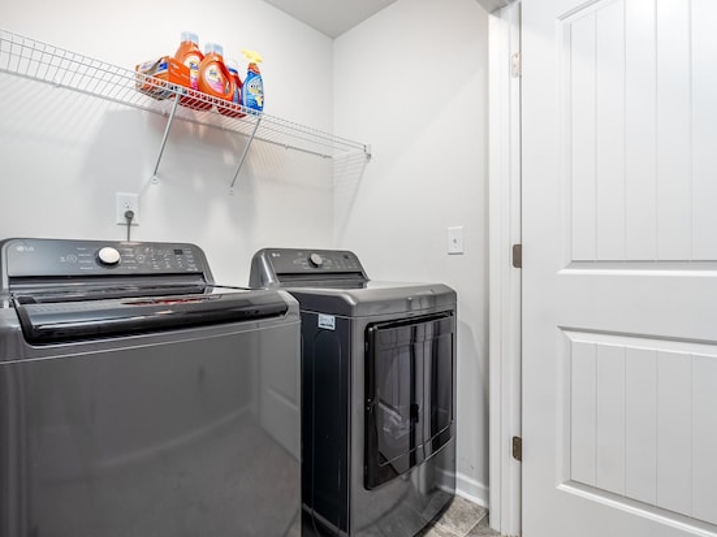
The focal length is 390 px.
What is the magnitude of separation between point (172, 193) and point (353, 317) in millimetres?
1052

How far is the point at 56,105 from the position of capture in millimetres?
1399

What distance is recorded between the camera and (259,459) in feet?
3.37

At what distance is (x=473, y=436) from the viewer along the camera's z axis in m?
1.79

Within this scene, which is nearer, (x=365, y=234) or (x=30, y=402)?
(x=30, y=402)

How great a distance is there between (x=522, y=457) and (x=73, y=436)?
4.74 ft

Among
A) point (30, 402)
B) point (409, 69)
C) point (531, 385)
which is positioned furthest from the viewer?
point (409, 69)

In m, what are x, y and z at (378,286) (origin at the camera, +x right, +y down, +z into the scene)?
(0.07, 0.07, 1.57)

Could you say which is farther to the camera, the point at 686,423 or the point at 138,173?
the point at 138,173

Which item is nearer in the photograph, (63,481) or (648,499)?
(63,481)

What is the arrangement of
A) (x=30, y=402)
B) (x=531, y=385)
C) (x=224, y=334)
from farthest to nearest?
(x=531, y=385)
(x=224, y=334)
(x=30, y=402)

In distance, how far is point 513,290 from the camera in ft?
5.05

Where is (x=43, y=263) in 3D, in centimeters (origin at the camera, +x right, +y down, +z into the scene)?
(-99, -2, 118)

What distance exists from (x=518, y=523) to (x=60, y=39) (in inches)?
98.7

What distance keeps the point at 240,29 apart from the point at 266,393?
1.85 m

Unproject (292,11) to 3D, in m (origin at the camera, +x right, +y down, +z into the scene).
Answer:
(-0.37, -1.44, 2.17)

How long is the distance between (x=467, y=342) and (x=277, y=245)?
1096mm

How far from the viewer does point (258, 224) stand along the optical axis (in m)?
2.06

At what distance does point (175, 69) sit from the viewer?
4.81ft

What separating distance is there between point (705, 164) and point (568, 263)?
0.45 metres

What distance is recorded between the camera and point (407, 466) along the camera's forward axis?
146 cm

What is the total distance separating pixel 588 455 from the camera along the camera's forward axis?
1372 mm

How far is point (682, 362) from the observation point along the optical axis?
122 cm
